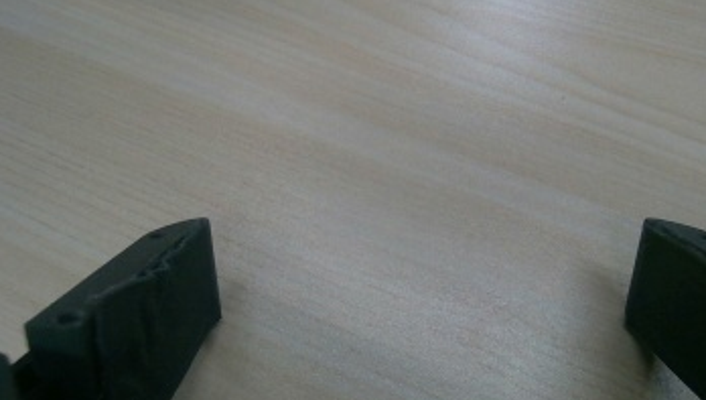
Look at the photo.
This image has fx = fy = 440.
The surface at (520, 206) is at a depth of 0.112 meters.
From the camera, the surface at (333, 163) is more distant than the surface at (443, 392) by 0.028 meters.
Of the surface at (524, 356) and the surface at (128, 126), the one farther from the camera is the surface at (128, 126).
